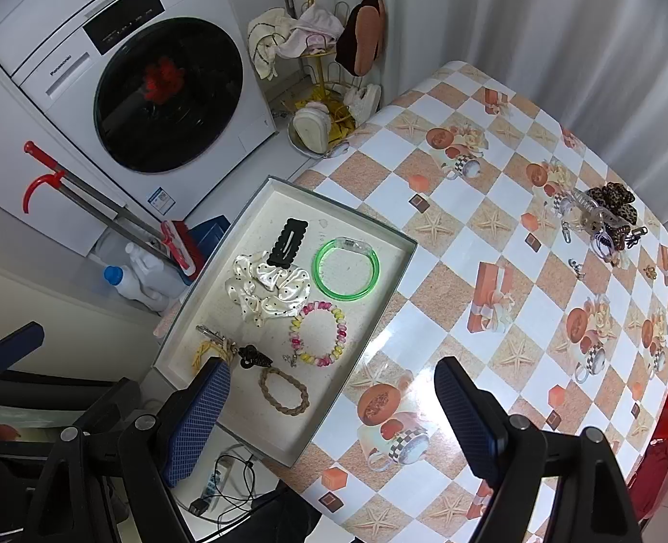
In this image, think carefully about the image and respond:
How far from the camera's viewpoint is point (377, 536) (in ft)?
0.820

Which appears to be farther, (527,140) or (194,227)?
(194,227)

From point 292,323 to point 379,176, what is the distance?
23.2 centimetres

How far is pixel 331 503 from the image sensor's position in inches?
10.71

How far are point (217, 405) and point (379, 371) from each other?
0.824 feet

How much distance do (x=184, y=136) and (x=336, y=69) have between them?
0.662 metres

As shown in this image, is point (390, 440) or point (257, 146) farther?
point (257, 146)

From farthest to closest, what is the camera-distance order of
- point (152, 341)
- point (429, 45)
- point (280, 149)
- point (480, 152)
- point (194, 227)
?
1. point (280, 149)
2. point (194, 227)
3. point (152, 341)
4. point (429, 45)
5. point (480, 152)

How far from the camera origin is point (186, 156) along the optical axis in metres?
0.850

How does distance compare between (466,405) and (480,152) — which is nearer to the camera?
(466,405)

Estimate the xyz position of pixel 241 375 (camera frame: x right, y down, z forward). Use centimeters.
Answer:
(-11.0, 12.4, 32.7)

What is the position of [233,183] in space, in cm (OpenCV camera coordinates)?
(-40.2, -35.7, 110.8)

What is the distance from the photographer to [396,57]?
29.74 inches

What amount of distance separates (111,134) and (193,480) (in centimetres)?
111.9

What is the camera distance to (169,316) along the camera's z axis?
369 mm

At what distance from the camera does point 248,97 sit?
0.886 metres

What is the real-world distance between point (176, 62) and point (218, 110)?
0.259m

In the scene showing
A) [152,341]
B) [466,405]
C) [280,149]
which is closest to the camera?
[466,405]

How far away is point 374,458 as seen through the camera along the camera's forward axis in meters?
0.289

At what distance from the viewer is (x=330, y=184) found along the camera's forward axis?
0.402m

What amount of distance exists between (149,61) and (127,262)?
24.89 inches

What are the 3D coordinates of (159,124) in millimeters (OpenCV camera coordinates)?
(-507, -434, 680)

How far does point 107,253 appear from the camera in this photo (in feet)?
2.641
